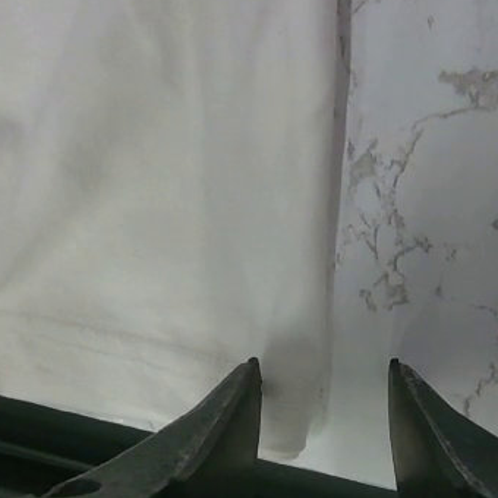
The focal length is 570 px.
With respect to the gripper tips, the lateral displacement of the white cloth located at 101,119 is 5.7cm left.
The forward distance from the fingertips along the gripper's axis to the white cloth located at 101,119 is 5.0cm.
